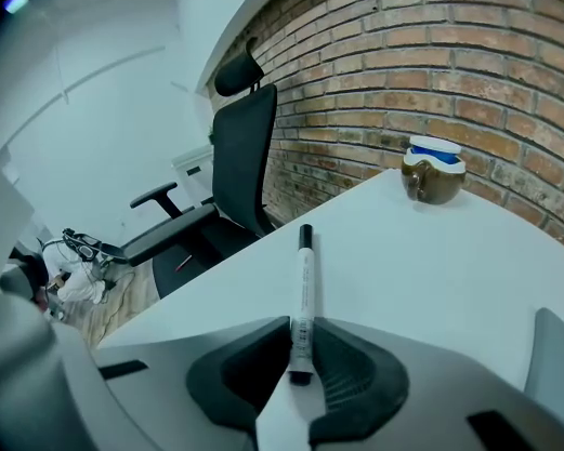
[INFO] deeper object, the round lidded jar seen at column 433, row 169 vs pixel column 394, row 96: pixel column 394, row 96
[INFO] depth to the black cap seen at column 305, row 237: 16.4cm
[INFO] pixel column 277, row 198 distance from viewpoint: 126.2cm
